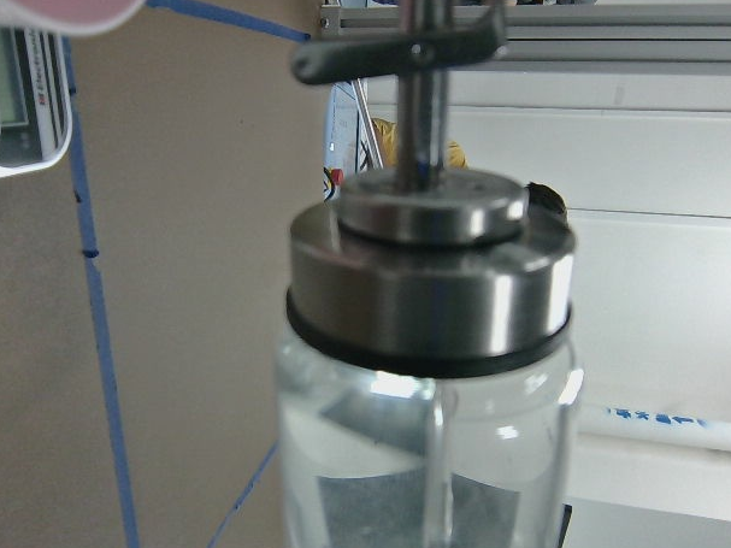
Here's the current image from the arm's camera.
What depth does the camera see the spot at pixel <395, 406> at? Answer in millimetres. 170 mm.
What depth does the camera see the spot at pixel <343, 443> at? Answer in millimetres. 179 mm.
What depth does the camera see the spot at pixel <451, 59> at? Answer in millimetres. 193 mm.
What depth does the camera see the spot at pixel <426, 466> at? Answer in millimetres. 165 mm.
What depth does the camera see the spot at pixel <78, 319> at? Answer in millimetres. 276 mm.
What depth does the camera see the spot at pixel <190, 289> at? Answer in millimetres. 380 mm.
